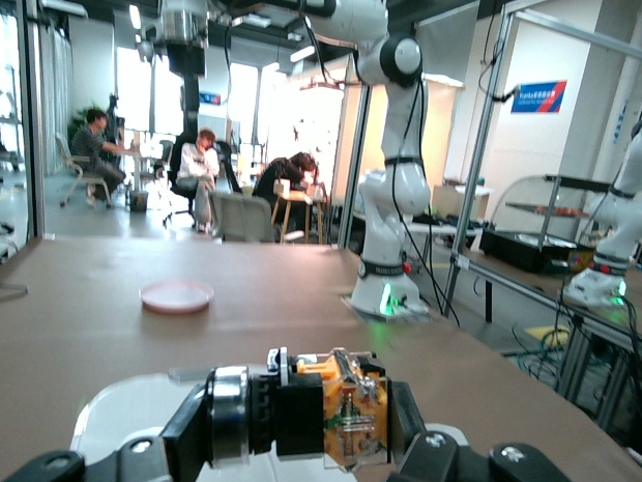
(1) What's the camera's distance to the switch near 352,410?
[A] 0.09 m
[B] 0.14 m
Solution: B
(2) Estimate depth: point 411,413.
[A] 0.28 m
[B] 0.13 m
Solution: B
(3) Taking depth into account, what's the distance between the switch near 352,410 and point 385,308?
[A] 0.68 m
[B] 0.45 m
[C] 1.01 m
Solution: C
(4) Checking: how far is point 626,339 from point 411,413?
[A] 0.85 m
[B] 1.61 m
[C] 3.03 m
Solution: B
